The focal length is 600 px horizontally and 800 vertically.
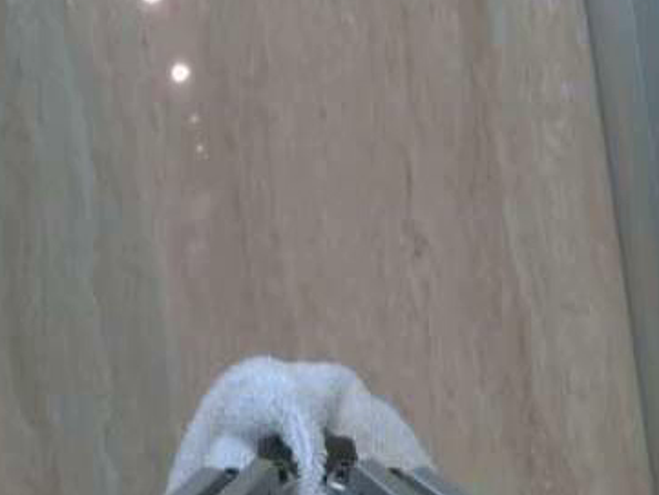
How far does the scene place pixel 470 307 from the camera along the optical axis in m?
0.414

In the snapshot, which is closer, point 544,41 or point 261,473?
point 261,473

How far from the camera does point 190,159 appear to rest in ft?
1.285

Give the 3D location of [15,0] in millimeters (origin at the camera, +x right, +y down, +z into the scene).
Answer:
(-213, -126, 381)

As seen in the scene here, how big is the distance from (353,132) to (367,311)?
0.092 m

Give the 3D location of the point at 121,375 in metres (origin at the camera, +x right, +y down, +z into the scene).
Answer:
(-0.137, 0.063, 0.376)

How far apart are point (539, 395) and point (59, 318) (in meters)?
0.325

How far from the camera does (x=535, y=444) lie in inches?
16.24

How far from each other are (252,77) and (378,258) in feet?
0.415

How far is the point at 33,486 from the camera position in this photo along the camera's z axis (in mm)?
363

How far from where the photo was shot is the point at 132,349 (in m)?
0.378

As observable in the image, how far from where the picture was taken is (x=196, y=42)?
39.7 cm

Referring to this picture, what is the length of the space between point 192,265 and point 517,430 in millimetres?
235

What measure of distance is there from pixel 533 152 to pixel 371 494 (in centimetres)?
31.2

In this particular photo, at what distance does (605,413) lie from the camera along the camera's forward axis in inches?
16.48

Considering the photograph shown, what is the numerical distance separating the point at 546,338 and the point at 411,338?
3.69 inches

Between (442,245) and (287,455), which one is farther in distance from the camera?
(442,245)

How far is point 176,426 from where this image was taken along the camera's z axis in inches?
14.94

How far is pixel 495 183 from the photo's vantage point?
42.2 centimetres

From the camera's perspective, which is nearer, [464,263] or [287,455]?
[287,455]

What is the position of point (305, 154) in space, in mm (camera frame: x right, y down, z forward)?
(-17, -48, 404)
